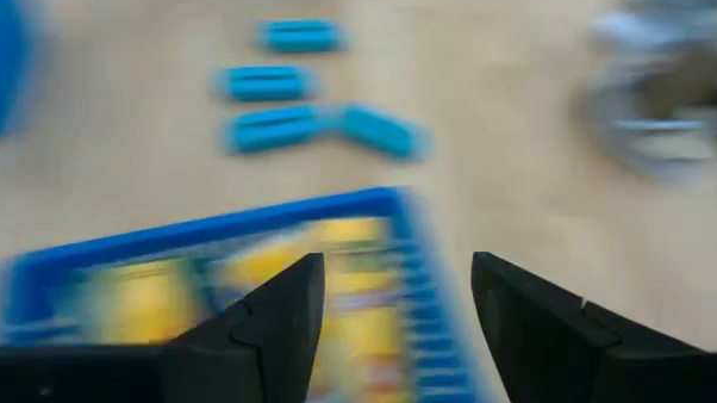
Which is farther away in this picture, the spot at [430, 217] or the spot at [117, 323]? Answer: the spot at [430, 217]
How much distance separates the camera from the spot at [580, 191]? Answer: 26 centimeters
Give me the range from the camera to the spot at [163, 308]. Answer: 14 centimeters
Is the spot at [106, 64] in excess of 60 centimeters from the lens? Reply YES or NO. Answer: NO
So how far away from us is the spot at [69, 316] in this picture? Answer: 14 centimeters
